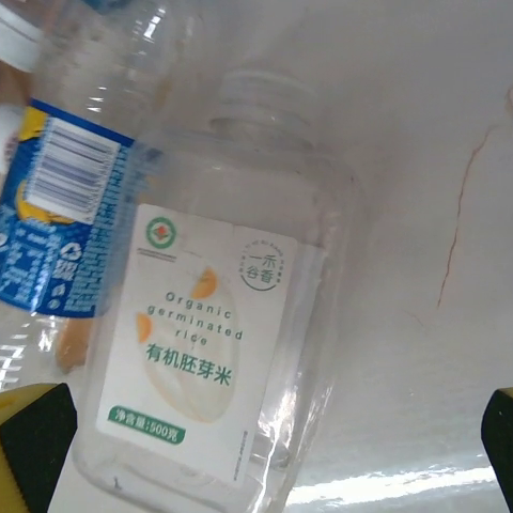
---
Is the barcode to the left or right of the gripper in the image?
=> Left
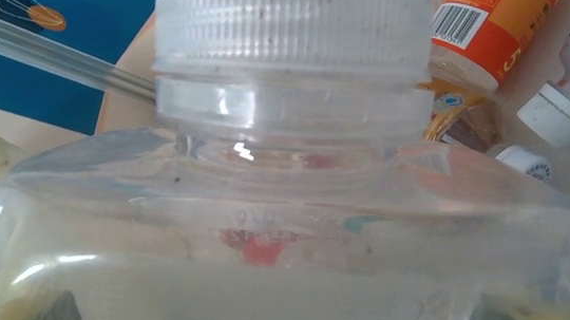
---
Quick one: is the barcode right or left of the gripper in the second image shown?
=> Right
